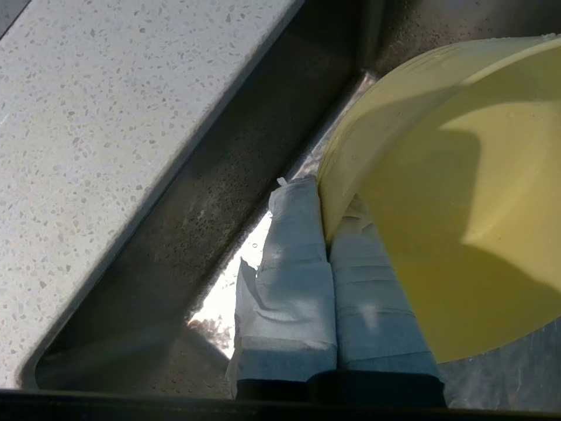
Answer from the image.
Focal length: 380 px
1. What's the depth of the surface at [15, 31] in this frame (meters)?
0.247 m
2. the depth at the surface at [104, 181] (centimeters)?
23.1 cm
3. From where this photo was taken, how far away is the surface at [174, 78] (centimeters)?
23.5 cm
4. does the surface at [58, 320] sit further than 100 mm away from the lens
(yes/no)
yes
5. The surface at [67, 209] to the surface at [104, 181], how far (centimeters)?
2.9 cm
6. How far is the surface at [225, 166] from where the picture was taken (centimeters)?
30.2 cm
